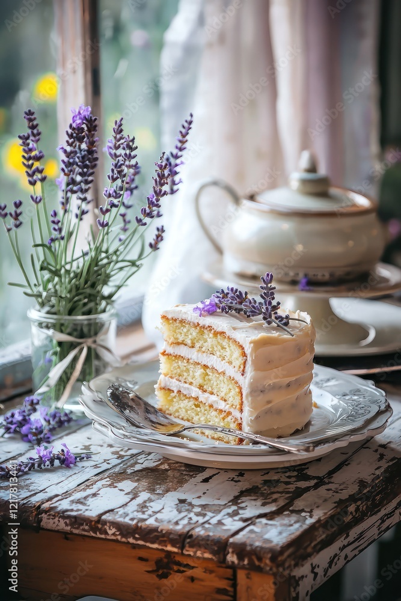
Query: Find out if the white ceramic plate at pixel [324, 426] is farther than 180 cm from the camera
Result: No
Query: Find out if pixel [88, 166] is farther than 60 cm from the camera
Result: Yes
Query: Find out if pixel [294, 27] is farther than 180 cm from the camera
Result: No
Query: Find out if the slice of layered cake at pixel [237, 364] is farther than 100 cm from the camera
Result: No
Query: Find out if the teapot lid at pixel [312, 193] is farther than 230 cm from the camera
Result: No
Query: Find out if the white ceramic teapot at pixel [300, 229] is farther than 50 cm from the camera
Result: Yes
